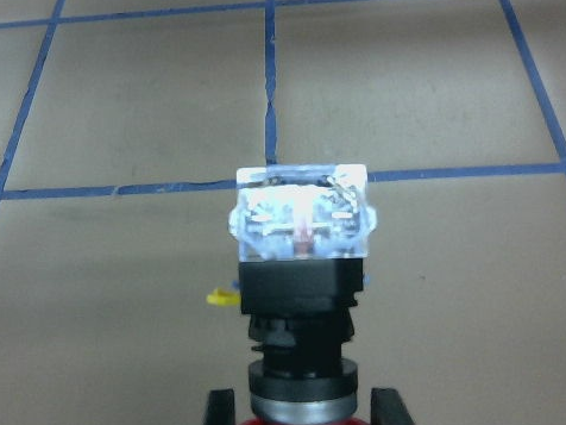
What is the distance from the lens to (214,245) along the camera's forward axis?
0.43 meters

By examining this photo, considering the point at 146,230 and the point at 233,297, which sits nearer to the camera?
the point at 233,297

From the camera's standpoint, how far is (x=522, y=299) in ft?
1.28

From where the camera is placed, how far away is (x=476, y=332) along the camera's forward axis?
37.8 centimetres

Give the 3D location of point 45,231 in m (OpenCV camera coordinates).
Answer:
(-0.194, 0.016, 0.443)

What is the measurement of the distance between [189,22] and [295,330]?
51.7cm

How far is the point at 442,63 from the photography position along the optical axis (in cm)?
53.0

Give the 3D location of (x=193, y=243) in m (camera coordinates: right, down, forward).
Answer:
(-0.070, 0.024, 0.429)

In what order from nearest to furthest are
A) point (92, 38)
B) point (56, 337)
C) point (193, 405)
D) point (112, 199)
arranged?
point (193, 405) < point (56, 337) < point (112, 199) < point (92, 38)

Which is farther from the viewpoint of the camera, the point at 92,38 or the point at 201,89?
the point at 92,38

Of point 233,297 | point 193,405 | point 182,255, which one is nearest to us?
point 233,297

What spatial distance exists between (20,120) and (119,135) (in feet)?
0.34

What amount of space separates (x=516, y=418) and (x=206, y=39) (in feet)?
1.44

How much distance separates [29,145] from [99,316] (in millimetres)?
196

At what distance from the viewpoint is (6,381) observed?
0.37 m

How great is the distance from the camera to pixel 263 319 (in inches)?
5.41

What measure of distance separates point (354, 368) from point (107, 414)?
0.889 ft

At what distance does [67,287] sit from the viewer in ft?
1.35

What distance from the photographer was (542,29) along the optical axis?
0.55 m

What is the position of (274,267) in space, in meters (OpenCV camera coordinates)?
(-0.002, 0.013, 0.134)

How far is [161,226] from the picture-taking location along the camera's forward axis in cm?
44.0

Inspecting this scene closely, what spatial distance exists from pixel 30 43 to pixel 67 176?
20.2 centimetres

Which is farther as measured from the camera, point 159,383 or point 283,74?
point 283,74
